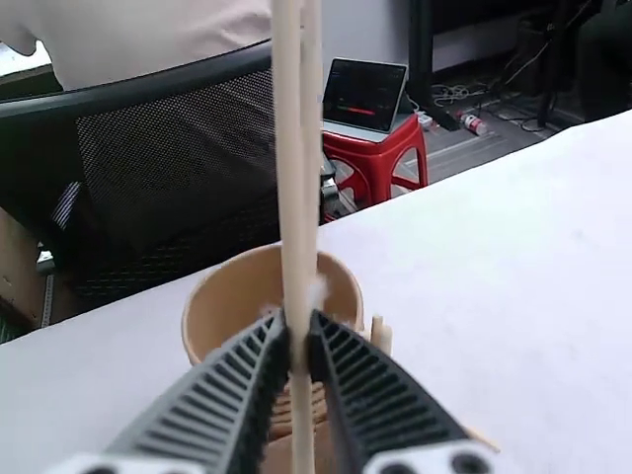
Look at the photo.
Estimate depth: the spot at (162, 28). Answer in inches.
22.8 inches
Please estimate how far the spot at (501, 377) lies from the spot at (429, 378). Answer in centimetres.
5.2 centimetres
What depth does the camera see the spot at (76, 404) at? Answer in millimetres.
362 millimetres
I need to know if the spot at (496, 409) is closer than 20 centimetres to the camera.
no
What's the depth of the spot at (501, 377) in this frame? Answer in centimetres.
33.8 centimetres
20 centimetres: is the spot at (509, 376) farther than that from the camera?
yes
